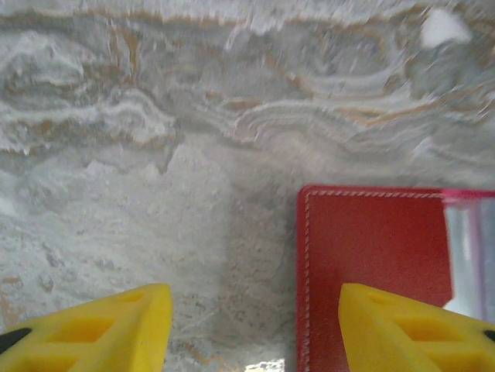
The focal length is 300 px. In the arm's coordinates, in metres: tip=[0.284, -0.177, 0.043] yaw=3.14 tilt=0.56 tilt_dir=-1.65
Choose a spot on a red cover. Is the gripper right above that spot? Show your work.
Red cover: at (371, 264)
Where the gripper would land: (252, 282)
Gap right in the image ~ 0.046 m
Gap up in the image ~ 0.007 m
Image right, in the arm's axes = (cos(yaw), sin(yaw)) = (cos(3.14), sin(3.14)) = (-1.000, 0.002)
Image up, in the arm's axes = (-sin(yaw), cos(yaw)) = (-0.002, -1.000)
Move = gap right * image right + gap up * image up = 0.046 * (-1.000, 0.002) + 0.007 * (-0.002, -1.000) = (-0.046, -0.007) m
New position = tip + move = (0.284, -0.177) + (-0.046, -0.007) = (0.238, -0.184) m
Length of the move = sqrt((-0.046)**2 + (-0.007)**2) = 0.047 m
Lined up (within 0.02 m)? 0.047 >= 0.02, so no
